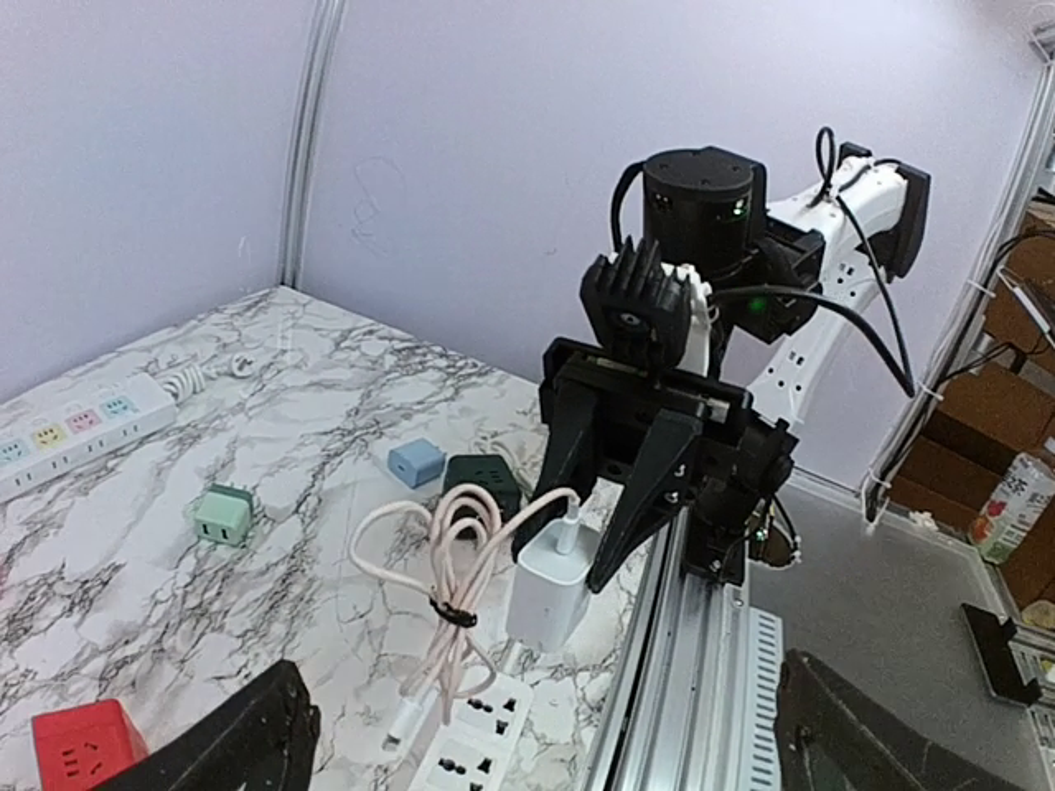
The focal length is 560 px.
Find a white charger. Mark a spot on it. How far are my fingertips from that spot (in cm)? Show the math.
Where the fingertips would meet: pixel (543, 696), depth ≈ 9.3 cm
White charger: pixel (551, 594), depth ≈ 20.9 cm
Ahead = object depth - fingertip depth = 20.9 - 9.3 = 11.6 cm
Right of the fingertips ≈ 0.4 cm
Down from the fingertips ≈ 1.9 cm
Total distance = sqrt(ahead^2 + right^2 + down^2) = sqrt(11.6^2 + 0.4^2 + 1.9^2) = 11.8 cm
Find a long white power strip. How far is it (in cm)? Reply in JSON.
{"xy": [116, 416], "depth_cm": 45.0}
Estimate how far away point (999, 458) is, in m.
1.614
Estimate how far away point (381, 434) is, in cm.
60.4
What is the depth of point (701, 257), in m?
0.272
